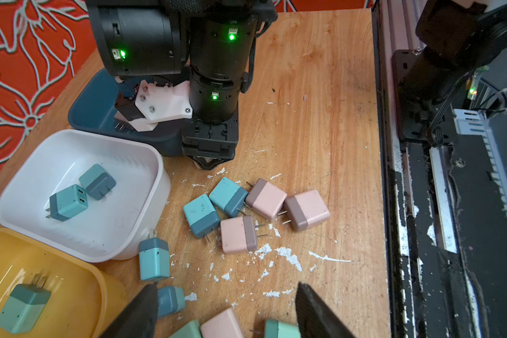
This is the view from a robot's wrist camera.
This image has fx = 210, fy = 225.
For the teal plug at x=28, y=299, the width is 0.045 metres.
